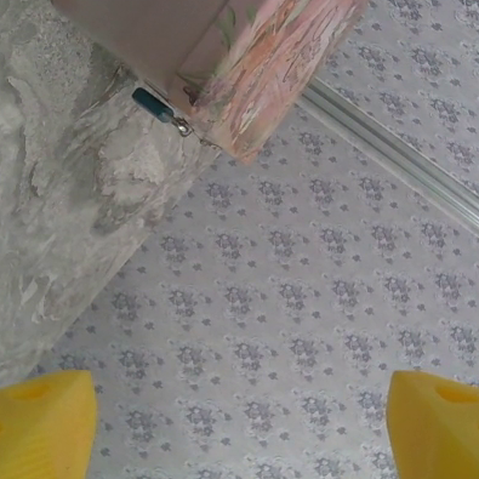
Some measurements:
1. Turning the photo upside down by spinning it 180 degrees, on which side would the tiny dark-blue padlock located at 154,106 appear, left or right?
right
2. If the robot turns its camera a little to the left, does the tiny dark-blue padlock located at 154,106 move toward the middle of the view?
yes
